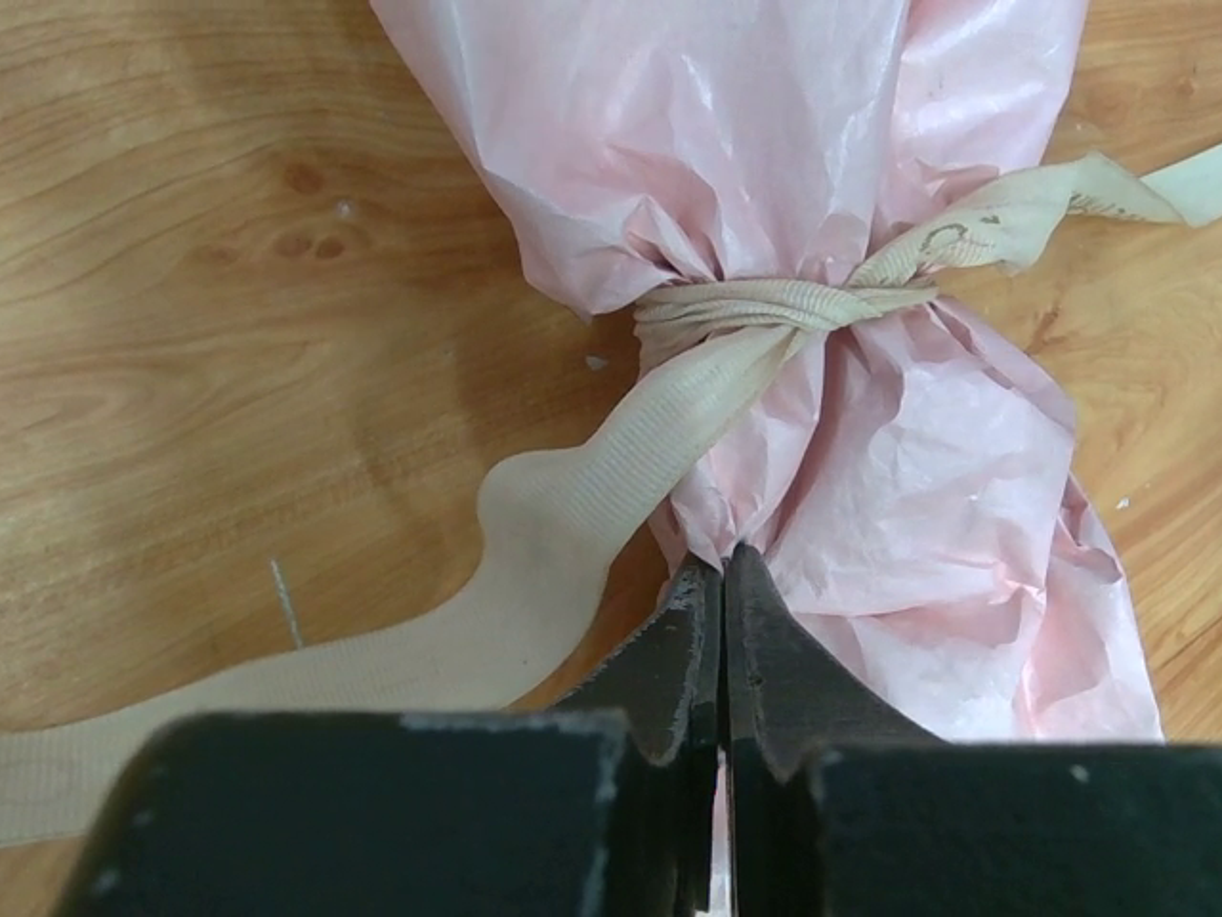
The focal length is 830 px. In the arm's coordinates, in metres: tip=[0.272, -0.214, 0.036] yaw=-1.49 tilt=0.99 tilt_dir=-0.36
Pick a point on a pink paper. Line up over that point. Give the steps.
Pink paper: at (709, 142)
Going straight down, the gripper lands at: (651, 545)
Offset right in the picture ~ -0.021 m, after correcting for the viewing angle (in raw pixels, the point is right of the landing spot)
Offset up in the picture ~ 0.064 m
Picture right, in the arm's axes = (cos(yaw), sin(yaw)) = (cos(-1.49), sin(-1.49)) = (0.081, -0.997)
Picture up, in the arm's axes = (-sin(yaw), cos(yaw)) = (0.997, 0.081)
Move = offset right * picture right + offset up * picture up = -0.021 * (0.081, -0.997) + 0.064 * (0.997, 0.081) = (0.062, 0.026) m
Target = tip + move = (0.272, -0.214) + (0.062, 0.026) = (0.334, -0.188) m
Distance to move = sqrt(0.062**2 + 0.026**2) = 0.067 m
Lined up to begin with (within 0.02 m)? 0.067 >= 0.02, so no
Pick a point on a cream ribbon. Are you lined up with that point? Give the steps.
Cream ribbon: at (6, 788)
Going straight down, the gripper lands at: (651, 545)
Offset right in the picture ~ -0.105 m
Offset up in the picture ~ -0.028 m
Picture right, in the arm's axes = (cos(yaw), sin(yaw)) = (cos(-1.49), sin(-1.49)) = (0.081, -0.997)
Picture up, in the arm's axes = (-sin(yaw), cos(yaw)) = (0.997, 0.081)
Move = offset right * picture right + offset up * picture up = -0.105 * (0.081, -0.997) + (-0.028) * (0.997, 0.081) = (-0.036, 0.102) m
Target = tip + move = (0.272, -0.214) + (-0.036, 0.102) = (0.236, -0.112) m
Distance to move = sqrt((-0.036)**2 + 0.102**2) = 0.108 m
Lined up (within 0.02 m)? 0.108 >= 0.02, so no
